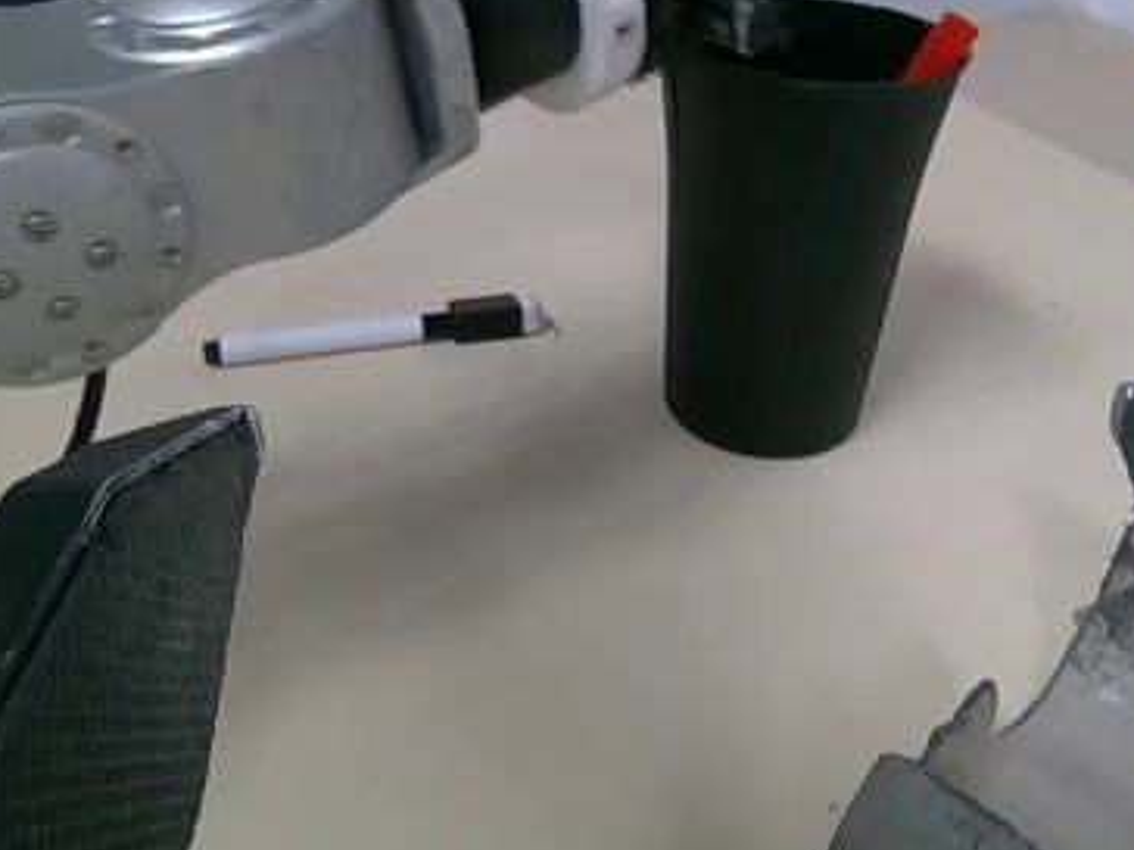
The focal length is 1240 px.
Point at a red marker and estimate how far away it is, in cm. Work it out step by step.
Position in the image: (939, 45)
Endpoints: (914, 79), (971, 22)
Apparent size = √((971 - 914)² + (79 - 22)²) = 81 px
True size ≈ 1.9 cm
Distance = focal length × true size / apparent size = 1240 × 1.9 / 81 = 29.1 cm
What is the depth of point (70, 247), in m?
0.204
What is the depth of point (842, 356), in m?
0.343
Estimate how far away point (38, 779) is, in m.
0.063
